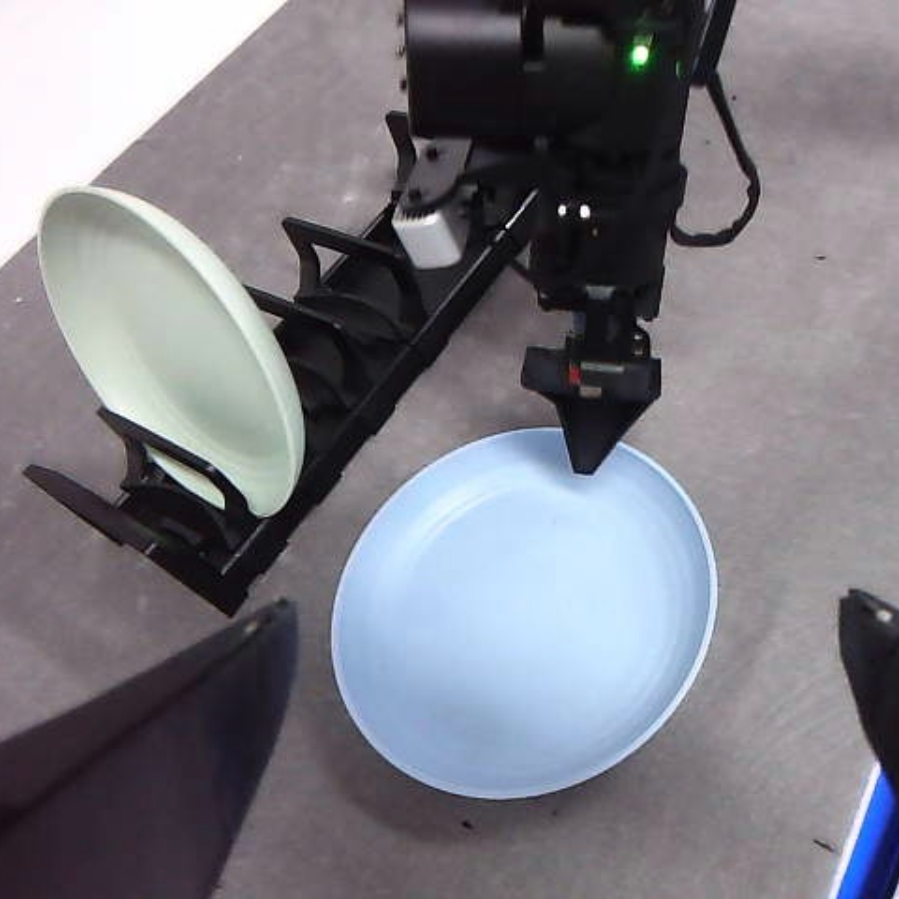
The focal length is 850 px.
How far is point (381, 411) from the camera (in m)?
0.542
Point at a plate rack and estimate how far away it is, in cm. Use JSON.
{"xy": [368, 358], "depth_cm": 55.4}
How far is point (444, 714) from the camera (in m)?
0.428
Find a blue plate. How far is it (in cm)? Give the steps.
Location: (519, 620)
Opposite edges: (381, 756), (666, 471)
Apparent size = √((666 - 381)² + (756 - 471)²) = 403 px
Real size ≈ 19.8 cm
Depth = focal length · real size / apparent size = 850 · 19.8 / 403 = 41.8 cm
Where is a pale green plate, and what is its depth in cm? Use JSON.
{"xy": [163, 339], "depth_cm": 49.0}
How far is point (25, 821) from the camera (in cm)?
7.4
